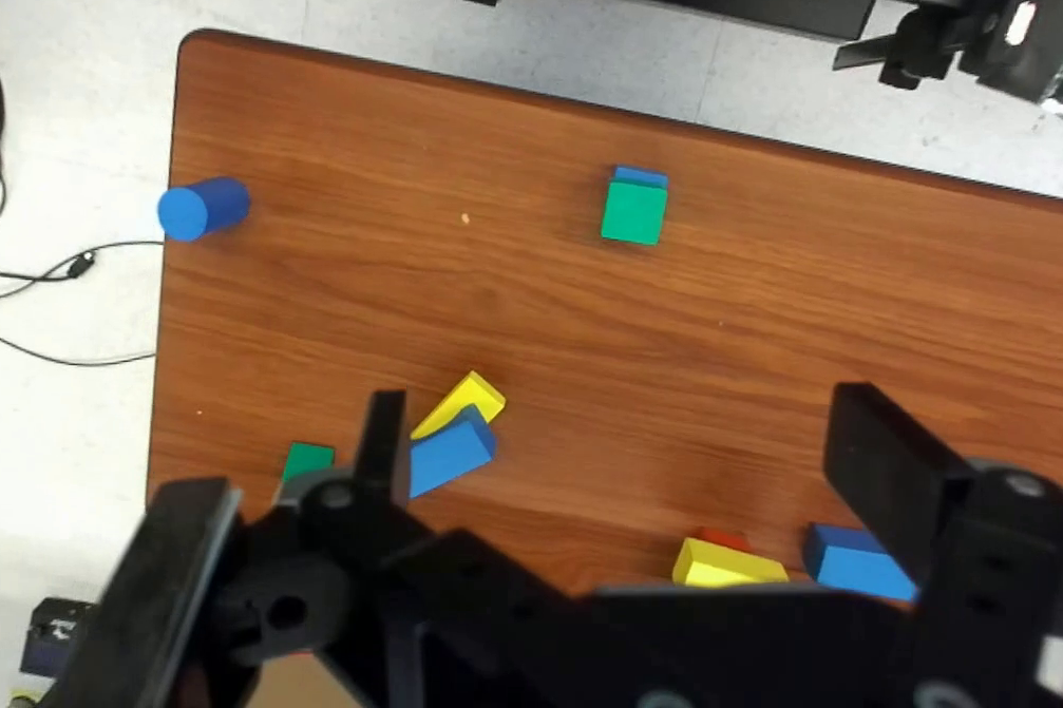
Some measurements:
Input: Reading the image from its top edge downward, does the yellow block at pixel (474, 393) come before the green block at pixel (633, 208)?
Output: no
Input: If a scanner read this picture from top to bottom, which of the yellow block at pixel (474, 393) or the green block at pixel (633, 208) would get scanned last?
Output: the yellow block
